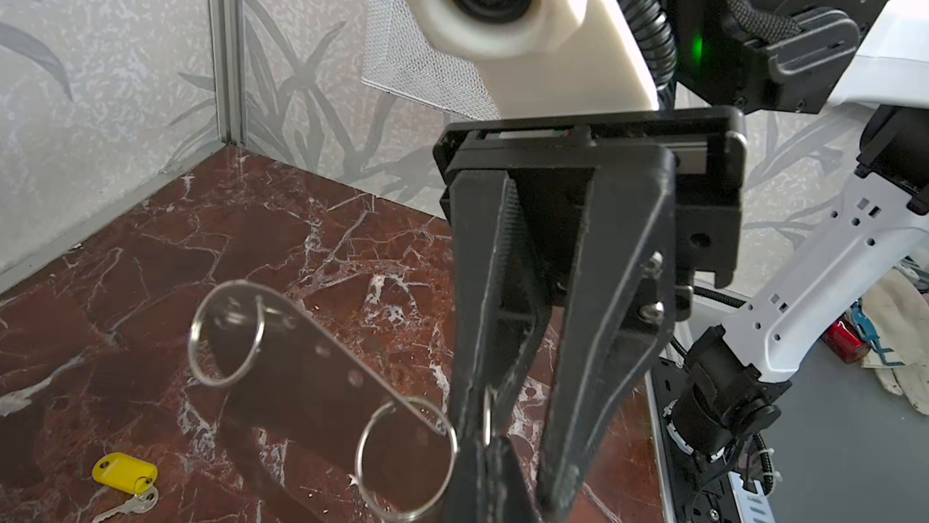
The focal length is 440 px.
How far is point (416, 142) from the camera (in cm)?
75.9
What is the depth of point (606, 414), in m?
0.122
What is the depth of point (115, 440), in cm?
37.5
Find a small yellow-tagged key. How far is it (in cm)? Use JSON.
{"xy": [120, 472], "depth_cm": 35.7}
